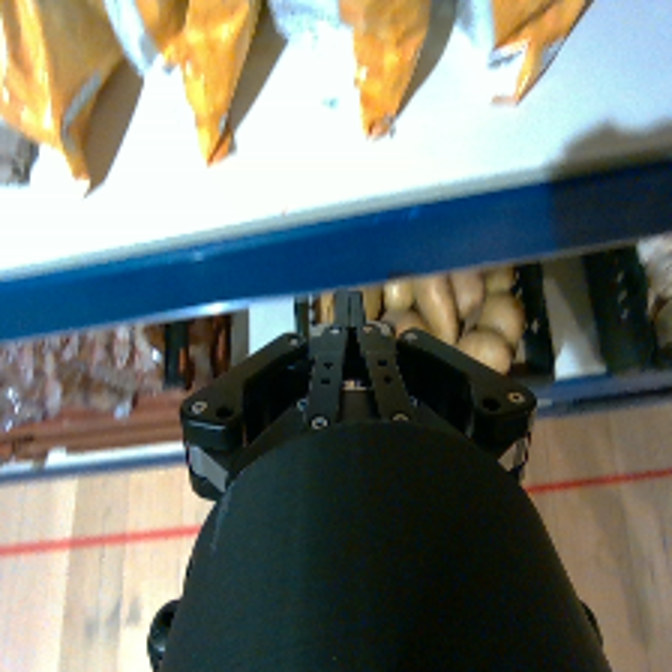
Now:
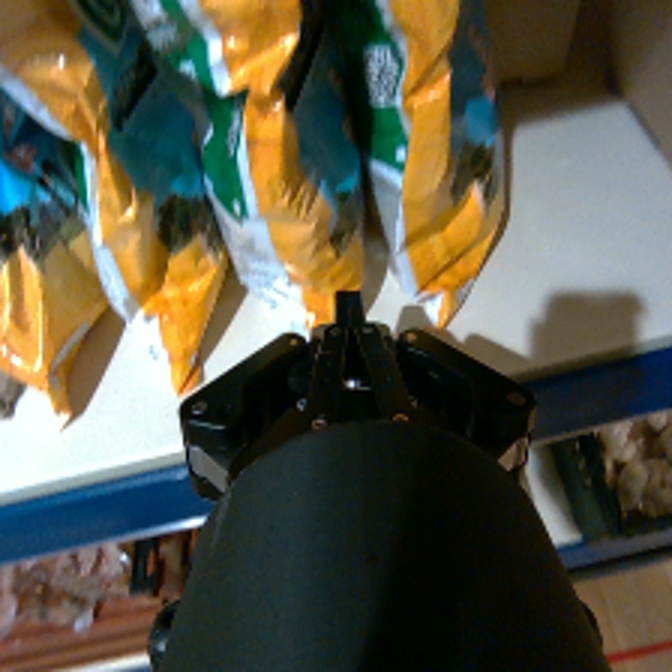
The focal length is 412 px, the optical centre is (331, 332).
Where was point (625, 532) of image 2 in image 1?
[658, 364]
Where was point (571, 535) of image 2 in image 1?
[594, 366]
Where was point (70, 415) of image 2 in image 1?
[90, 183]
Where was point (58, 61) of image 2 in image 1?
out of view
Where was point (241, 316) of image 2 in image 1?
[276, 76]
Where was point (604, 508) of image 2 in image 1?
[638, 341]
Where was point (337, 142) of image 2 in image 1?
out of view
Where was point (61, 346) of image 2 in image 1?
[71, 100]
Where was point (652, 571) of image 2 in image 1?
[662, 408]
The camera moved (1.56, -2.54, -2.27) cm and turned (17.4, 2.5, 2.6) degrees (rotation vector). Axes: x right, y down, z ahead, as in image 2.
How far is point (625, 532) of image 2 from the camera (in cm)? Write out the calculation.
In image 1: (658, 364)
Lens distortion: too large to triangulate
Estimated depth ≈ 53.9 cm
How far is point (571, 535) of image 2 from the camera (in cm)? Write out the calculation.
In image 1: (594, 366)
Lens distortion: too large to triangulate
Estimated depth ≈ 64.9 cm
